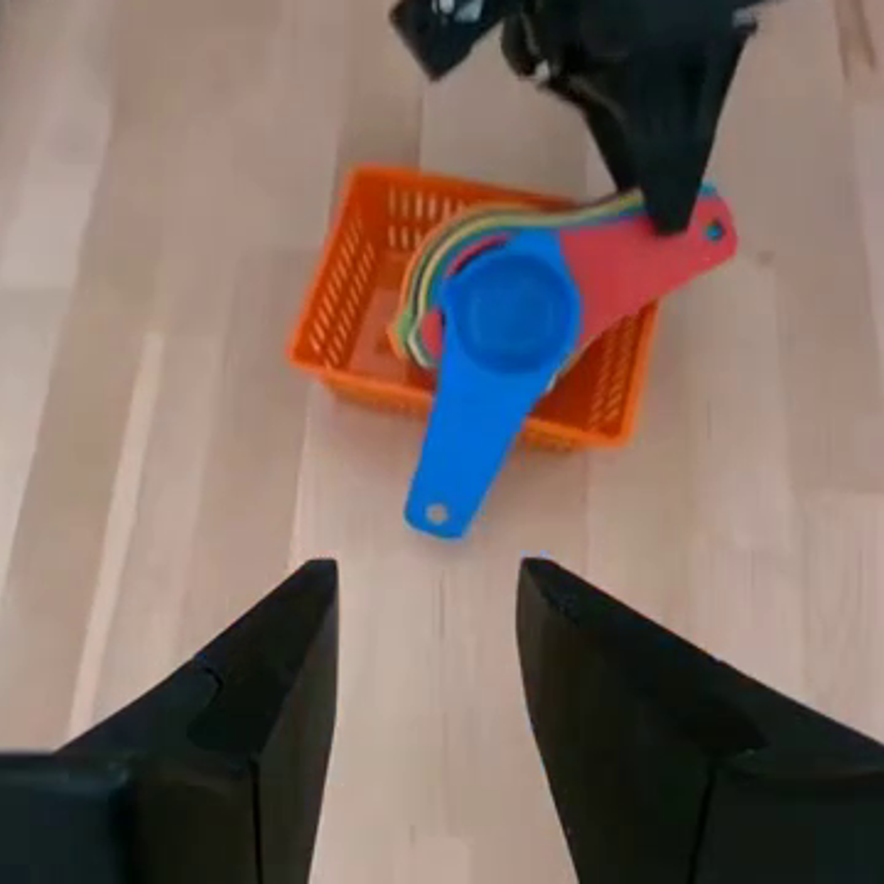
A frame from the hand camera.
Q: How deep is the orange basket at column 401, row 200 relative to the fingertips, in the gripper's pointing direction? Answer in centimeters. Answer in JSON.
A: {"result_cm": 31.4}
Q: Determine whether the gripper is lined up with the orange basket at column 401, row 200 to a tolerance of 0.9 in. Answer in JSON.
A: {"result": false}
